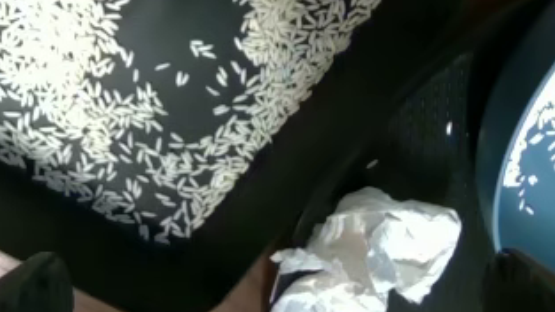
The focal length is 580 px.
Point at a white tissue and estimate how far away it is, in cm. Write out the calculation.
Pixel: (378, 250)
Endpoints: (274, 303), (455, 212)
Apparent span = √((455 − 274)² + (303 − 212)²) = 203 px
Actual span ≈ 8.8 cm
Depth = focal length × actual span / apparent span = 580 × 8.8 / 203 = 25.1 cm
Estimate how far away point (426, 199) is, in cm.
27.5
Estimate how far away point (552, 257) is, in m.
0.30
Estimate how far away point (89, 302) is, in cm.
25.8
